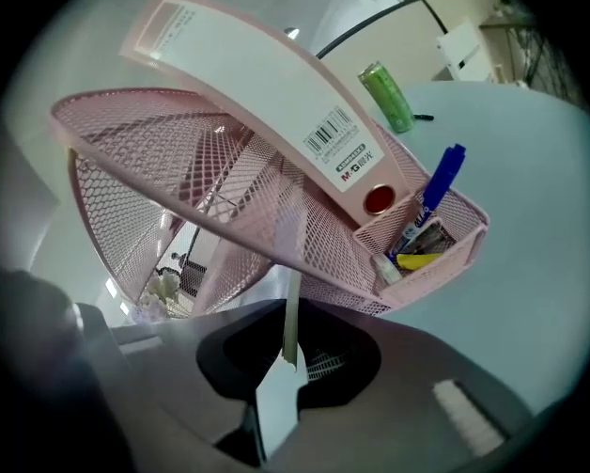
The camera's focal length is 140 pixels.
Q: What's the distance to pixel 334,138 from the camera position? Answer in cm. Just the number.
A: 7.6
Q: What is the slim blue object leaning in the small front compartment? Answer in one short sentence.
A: It is a blue marker pen.
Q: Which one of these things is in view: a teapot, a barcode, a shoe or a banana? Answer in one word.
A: Barcode
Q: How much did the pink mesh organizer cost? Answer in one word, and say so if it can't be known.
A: Unknown
